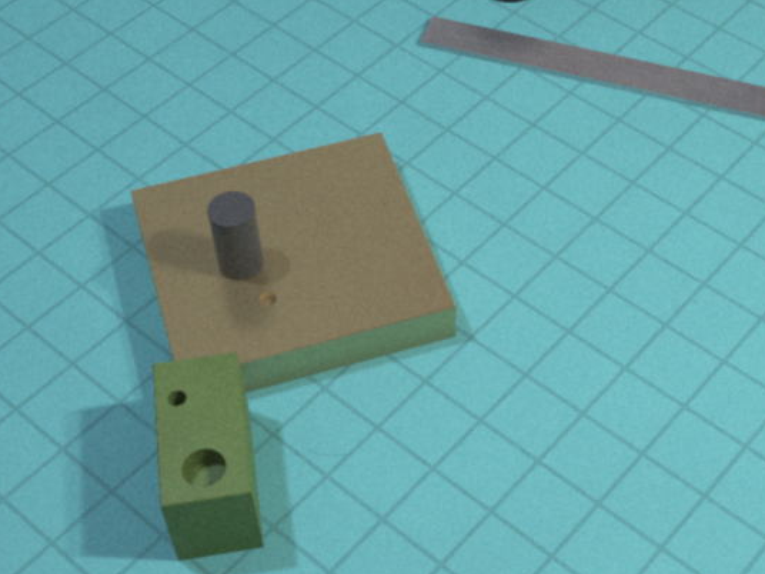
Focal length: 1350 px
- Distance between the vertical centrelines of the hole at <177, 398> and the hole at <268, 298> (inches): 3
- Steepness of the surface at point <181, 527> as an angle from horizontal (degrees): 90
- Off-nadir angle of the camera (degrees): 39
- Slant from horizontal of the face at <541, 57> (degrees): 0
